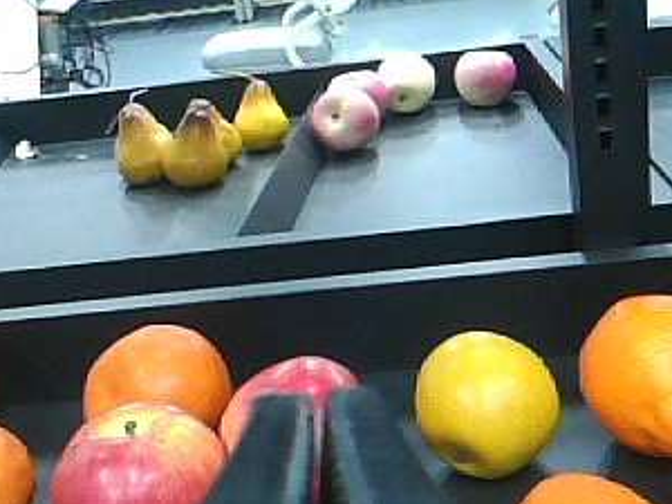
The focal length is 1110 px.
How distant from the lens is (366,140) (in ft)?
4.344

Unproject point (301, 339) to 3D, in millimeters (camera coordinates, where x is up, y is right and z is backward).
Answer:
(-63, -24, -797)

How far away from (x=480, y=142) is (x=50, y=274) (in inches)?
24.00

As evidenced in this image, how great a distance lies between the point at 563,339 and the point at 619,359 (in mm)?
157

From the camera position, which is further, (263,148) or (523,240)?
(263,148)

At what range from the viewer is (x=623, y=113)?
0.763 meters

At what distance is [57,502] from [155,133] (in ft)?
2.552

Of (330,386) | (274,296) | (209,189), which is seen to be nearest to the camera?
(330,386)

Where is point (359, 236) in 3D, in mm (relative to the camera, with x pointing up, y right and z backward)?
(12, 20, -880)

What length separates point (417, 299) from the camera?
30.89 inches

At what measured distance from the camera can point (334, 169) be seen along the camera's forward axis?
1.287 m

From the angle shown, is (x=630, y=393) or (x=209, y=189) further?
(x=209, y=189)

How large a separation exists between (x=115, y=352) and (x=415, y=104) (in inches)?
33.51

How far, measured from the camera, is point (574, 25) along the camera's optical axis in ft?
2.442

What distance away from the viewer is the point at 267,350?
80.0 centimetres

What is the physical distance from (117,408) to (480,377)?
0.202 meters

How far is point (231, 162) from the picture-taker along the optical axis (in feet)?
4.356

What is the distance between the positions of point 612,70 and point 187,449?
38.9cm

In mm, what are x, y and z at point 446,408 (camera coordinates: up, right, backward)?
(-88, 63, -628)

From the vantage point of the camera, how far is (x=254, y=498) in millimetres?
93

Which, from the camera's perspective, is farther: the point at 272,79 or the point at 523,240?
the point at 272,79

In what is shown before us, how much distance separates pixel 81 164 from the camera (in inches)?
57.02

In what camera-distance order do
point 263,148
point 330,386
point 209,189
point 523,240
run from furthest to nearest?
point 263,148, point 209,189, point 523,240, point 330,386
